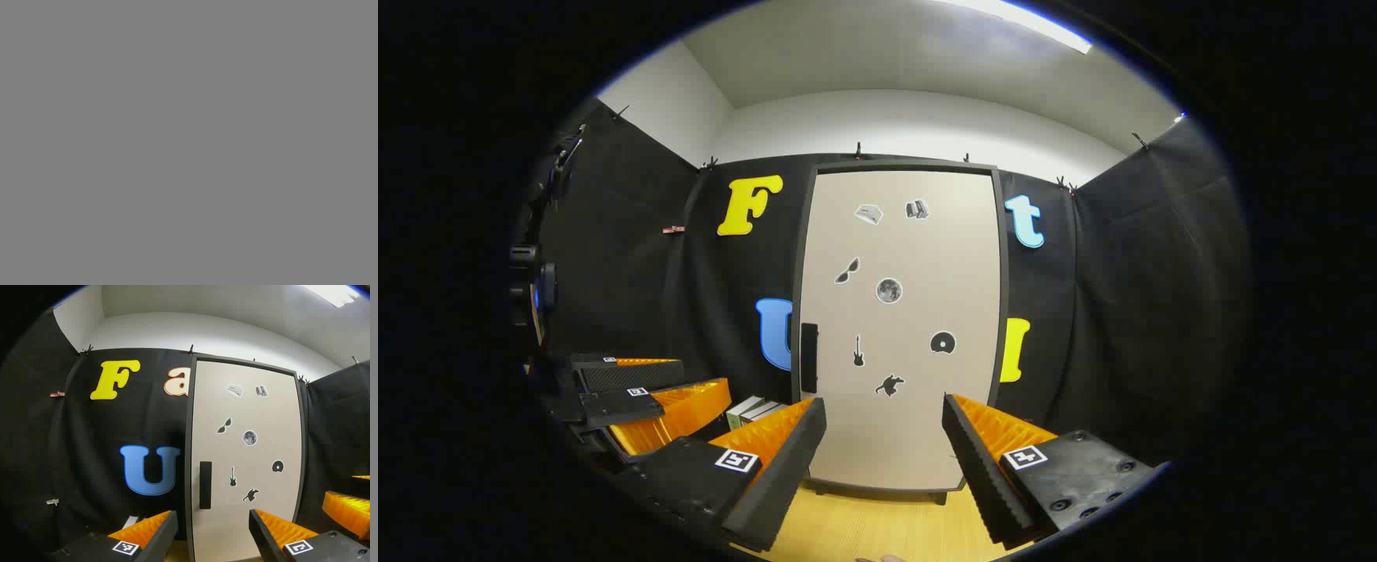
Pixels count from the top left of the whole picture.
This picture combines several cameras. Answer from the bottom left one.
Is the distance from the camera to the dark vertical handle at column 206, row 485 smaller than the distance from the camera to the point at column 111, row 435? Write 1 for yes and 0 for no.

1

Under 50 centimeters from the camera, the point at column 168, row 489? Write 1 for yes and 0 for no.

0

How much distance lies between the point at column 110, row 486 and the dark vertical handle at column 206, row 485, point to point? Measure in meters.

That's roughly 0.632 meters.

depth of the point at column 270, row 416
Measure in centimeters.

It's 43.8 centimeters away.

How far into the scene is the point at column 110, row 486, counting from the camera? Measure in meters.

Looks like 0.724 meters.

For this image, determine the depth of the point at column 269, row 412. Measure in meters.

Roughly 0.440 meters from the viewpoint.

